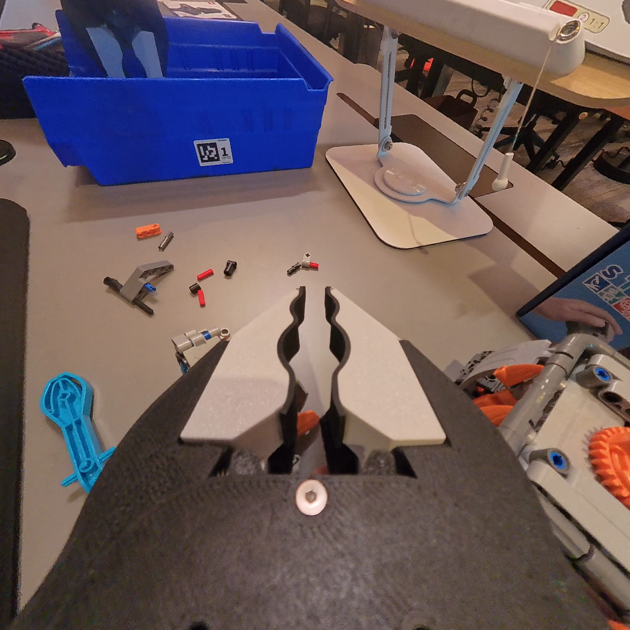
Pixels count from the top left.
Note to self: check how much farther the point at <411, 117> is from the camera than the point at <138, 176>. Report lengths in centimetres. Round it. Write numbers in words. Twenty centimetres.
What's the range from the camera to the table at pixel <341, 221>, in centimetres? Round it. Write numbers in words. Thirty-two centimetres.
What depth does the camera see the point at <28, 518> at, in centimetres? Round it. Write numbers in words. Fifteen centimetres.
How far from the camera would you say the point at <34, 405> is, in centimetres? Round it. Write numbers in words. Eighteen centimetres.
